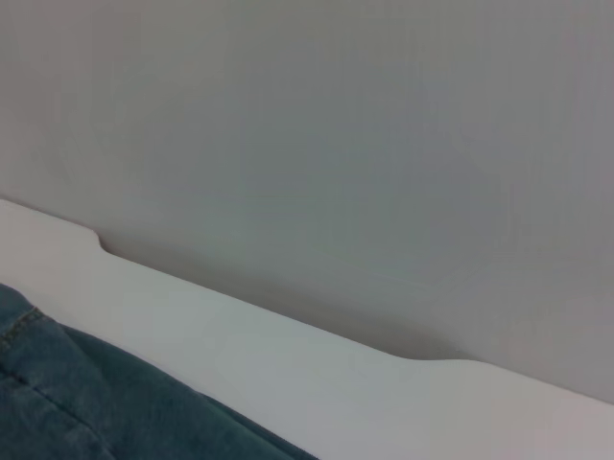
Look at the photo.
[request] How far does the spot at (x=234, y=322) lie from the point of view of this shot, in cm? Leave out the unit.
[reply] 44.4
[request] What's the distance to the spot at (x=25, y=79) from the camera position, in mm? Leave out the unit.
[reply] 514
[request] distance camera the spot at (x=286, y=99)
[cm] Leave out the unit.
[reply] 37.5
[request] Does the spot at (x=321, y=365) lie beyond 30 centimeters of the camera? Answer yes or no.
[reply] yes
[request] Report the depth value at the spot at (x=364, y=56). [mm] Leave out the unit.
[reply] 331
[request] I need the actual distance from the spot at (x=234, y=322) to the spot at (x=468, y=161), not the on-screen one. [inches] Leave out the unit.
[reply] 8.5
